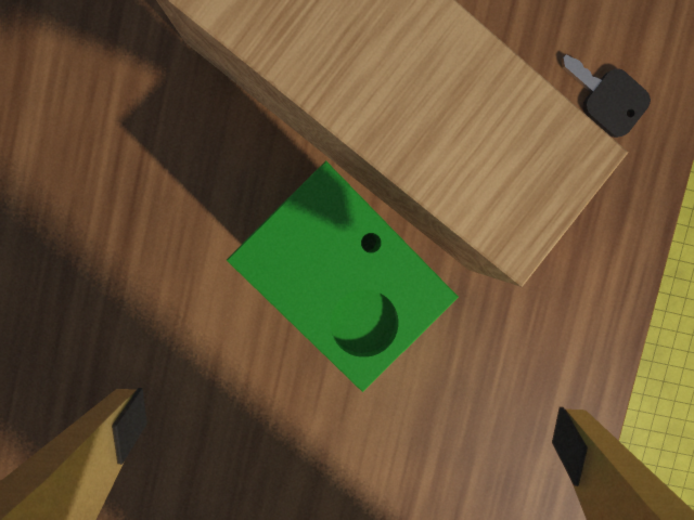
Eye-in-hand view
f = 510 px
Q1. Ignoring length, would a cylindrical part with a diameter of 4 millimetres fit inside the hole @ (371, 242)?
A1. yes

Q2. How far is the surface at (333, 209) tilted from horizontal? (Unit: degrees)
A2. 0

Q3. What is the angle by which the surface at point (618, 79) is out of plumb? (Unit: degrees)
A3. 90

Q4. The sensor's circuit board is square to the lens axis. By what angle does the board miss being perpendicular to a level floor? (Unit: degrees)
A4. 84

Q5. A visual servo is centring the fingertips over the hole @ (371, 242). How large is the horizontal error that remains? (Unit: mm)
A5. 42

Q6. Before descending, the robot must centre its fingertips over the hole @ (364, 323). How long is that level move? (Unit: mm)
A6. 16

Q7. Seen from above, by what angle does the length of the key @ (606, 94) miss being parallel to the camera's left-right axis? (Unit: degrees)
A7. 38

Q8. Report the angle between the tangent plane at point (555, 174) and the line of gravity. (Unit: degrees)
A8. 90

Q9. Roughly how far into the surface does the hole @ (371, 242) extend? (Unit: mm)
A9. 13

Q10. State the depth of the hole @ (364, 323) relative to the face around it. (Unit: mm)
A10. 6

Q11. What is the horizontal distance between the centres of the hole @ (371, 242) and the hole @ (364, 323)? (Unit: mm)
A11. 28

